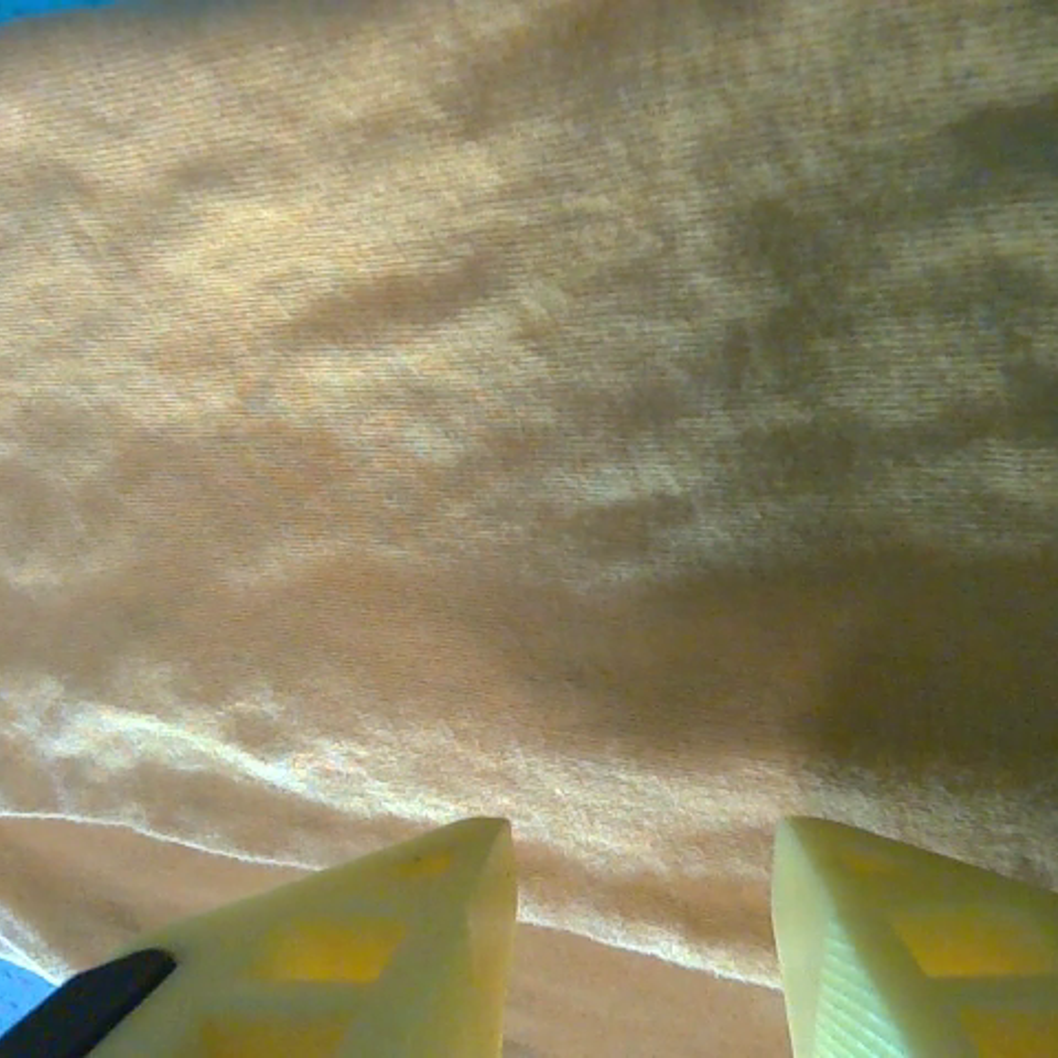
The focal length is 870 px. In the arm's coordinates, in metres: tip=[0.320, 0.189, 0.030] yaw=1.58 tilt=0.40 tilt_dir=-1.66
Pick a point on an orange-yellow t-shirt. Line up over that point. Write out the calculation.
Orange-yellow t-shirt: at (629, 441)
Where the gripper would land: (696, 760)
Error right in the image ≈ -0.009 m
Error up in the image ≈ 0.040 m
Image right, in the arm's axes = (cos(yaw), sin(yaw)) = (cos(1.58), sin(1.58)) = (-0.009, 1.000)
Image up, in the arm's axes = (-sin(yaw), cos(yaw)) = (-1.000, -0.009)
Move = error right · image right + error up · image up = -0.009 · (-0.009, 1.000) + 0.040 · (-1.000, -0.009) = (-0.040, -0.009) m
Target = tip + move = (0.320, 0.189) + (-0.040, -0.009) = (0.280, 0.180) m
Distance to move = √((-0.040)² + (-0.009)²) = 0.041 m
Lined up before the move (within 0.02 m)? 0.041 ≥ 0.02, so no
